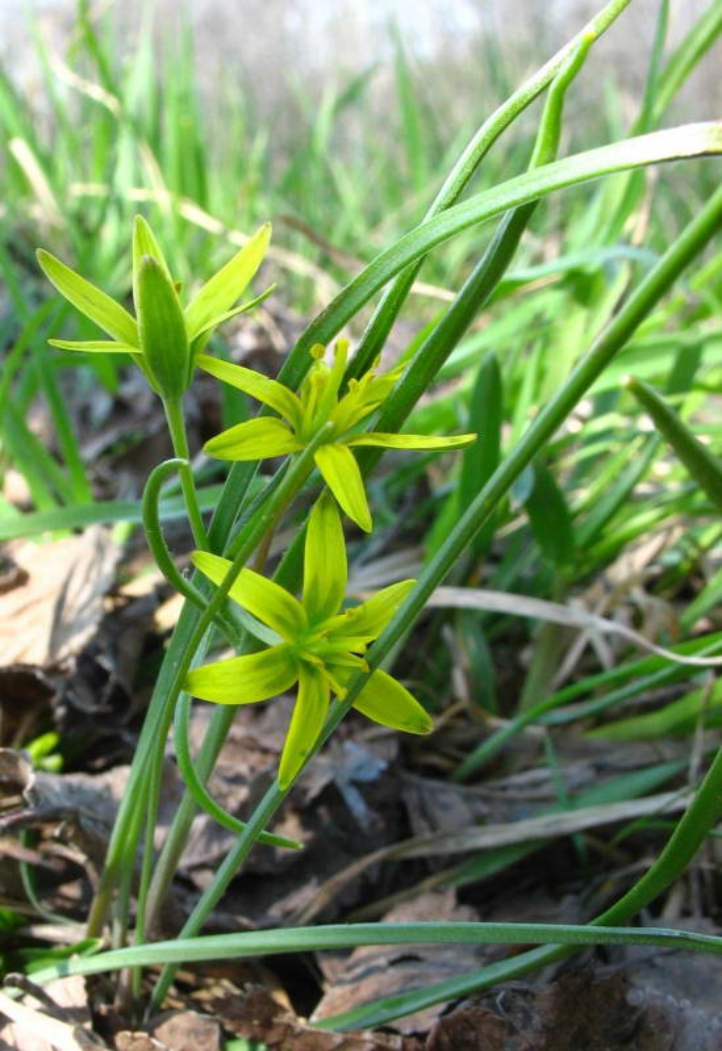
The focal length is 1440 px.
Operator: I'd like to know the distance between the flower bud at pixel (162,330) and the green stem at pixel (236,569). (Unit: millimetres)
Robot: 25 mm.
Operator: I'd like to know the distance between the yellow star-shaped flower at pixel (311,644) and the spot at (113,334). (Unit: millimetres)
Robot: 37 mm.
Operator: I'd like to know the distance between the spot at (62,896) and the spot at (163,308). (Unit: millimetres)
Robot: 104 mm.
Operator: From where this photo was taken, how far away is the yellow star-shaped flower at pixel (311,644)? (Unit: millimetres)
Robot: 146 mm.
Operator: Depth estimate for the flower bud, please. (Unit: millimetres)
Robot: 145 mm.
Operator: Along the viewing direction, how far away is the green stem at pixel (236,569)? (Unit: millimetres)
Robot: 141 mm.
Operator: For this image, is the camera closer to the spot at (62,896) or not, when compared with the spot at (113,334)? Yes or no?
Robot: No.
